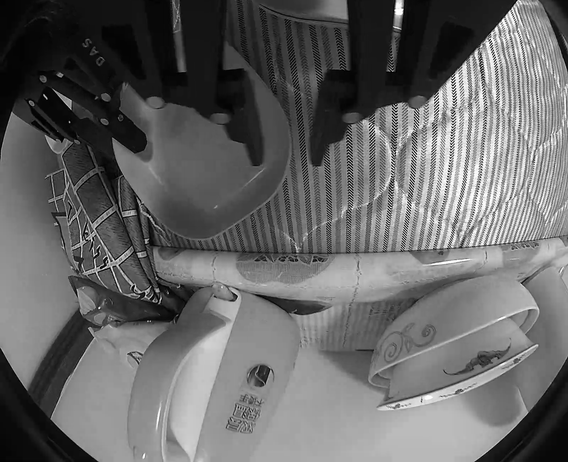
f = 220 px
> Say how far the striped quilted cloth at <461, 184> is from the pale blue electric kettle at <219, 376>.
24.7 cm
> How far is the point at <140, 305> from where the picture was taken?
24.8 cm
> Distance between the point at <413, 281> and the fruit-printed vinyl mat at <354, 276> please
5.3 cm
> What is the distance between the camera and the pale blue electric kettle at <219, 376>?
13.6 cm
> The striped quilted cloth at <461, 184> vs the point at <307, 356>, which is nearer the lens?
the striped quilted cloth at <461, 184>
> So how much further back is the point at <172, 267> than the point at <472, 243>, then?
5.0 cm
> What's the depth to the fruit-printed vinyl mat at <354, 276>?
15.8 cm
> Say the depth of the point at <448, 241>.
15.3 cm
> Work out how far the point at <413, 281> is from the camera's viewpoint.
15.3 cm
